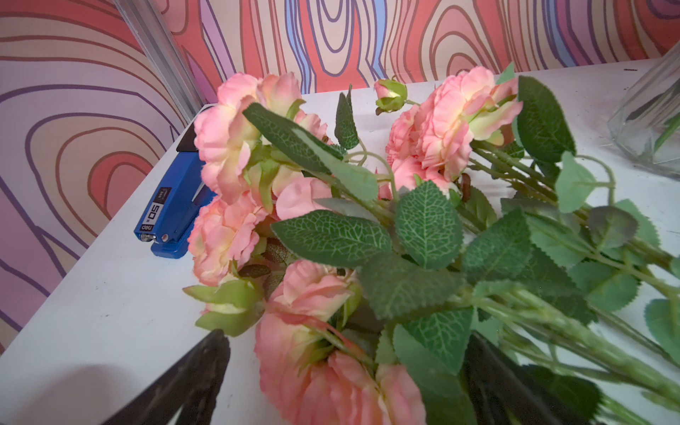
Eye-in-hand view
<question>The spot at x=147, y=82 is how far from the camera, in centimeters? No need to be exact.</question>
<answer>Approximately 37cm</answer>
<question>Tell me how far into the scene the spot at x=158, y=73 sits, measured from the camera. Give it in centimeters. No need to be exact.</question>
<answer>Approximately 39cm</answer>
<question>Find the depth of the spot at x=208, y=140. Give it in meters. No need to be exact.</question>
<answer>Approximately 0.12m</answer>
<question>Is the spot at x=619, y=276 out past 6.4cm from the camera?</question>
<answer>Yes</answer>
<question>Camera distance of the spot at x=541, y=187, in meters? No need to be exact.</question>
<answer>Approximately 0.16m</answer>
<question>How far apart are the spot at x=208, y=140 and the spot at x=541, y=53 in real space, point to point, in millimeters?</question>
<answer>Approximately 503mm</answer>
